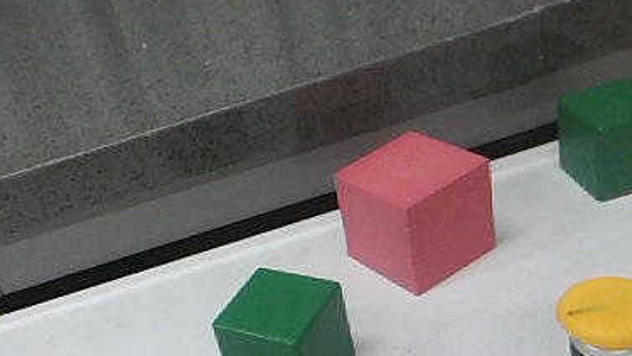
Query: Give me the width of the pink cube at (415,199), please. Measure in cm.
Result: 9.2 centimeters
